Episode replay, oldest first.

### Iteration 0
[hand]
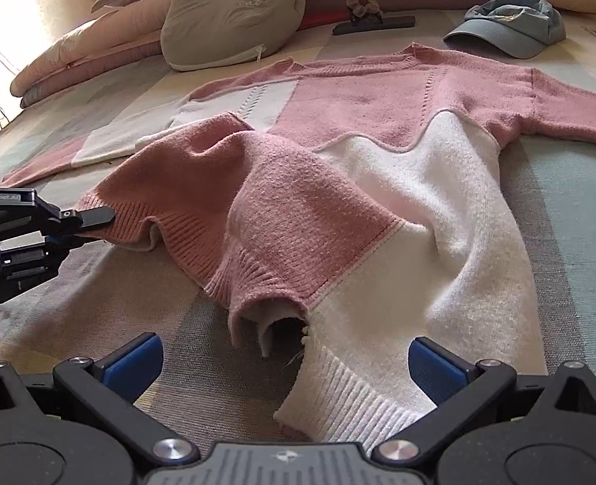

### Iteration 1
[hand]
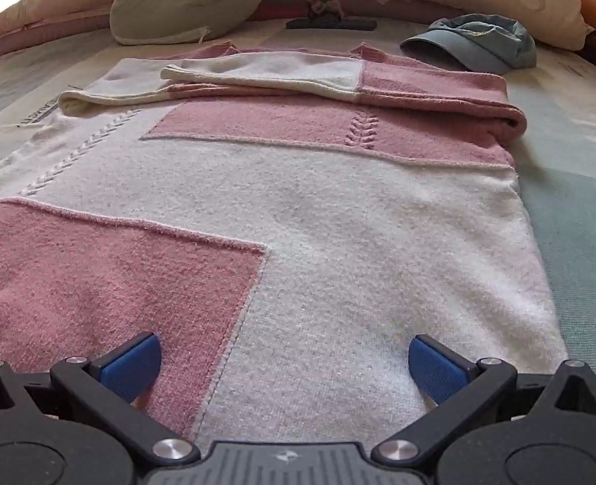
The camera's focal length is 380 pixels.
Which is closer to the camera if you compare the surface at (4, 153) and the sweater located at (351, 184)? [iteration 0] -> the sweater located at (351, 184)
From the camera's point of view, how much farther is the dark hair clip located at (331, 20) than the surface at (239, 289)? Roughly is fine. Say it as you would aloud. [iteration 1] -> forty-six centimetres
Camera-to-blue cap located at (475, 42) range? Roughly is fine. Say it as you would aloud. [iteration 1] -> forty-six centimetres
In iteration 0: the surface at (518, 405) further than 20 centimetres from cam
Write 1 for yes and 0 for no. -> 0
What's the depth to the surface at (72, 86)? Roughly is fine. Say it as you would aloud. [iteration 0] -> one hundred eight centimetres
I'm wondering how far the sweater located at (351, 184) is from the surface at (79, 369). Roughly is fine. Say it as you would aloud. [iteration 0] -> nineteen centimetres
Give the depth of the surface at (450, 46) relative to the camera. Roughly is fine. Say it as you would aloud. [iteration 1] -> forty-four centimetres
